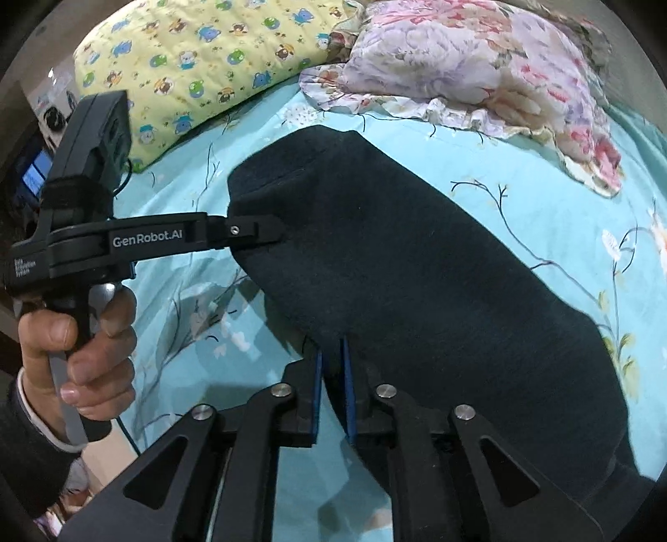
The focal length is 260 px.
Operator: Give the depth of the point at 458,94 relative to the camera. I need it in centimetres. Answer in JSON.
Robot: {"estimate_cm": 22.5}
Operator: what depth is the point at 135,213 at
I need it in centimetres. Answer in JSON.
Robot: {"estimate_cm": 26.7}
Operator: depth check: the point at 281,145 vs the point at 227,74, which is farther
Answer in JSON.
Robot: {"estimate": "point at 227,74"}
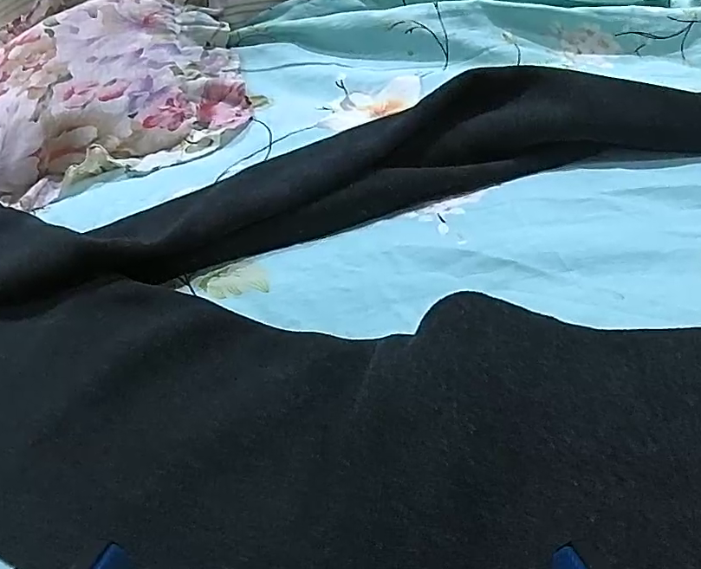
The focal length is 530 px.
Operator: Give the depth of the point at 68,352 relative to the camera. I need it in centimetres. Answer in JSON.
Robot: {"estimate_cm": 24.7}
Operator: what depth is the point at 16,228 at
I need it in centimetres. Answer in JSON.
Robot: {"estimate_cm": 34.1}
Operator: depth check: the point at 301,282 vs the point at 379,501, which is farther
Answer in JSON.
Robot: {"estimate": "point at 301,282"}
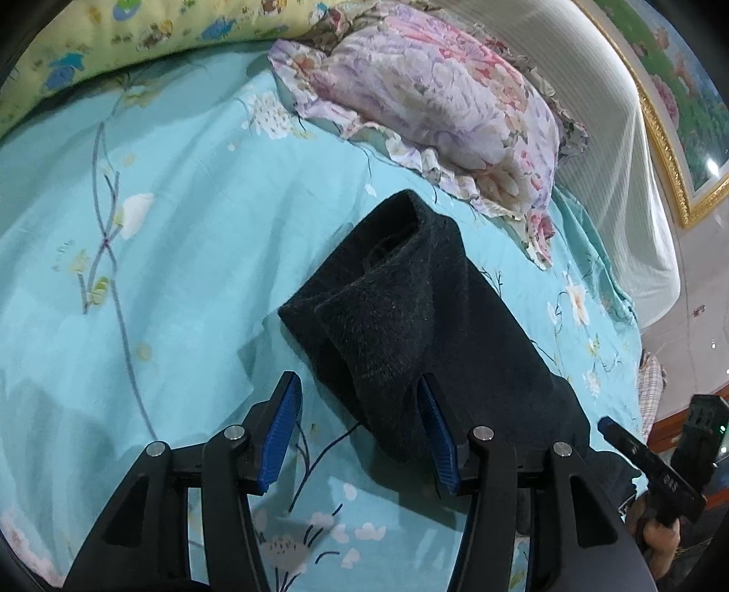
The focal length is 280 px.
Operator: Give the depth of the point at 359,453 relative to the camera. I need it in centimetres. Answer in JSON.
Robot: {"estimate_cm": 13.0}
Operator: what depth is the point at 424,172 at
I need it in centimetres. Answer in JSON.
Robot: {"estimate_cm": 26.1}
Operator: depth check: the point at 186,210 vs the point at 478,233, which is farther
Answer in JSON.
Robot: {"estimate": "point at 478,233"}
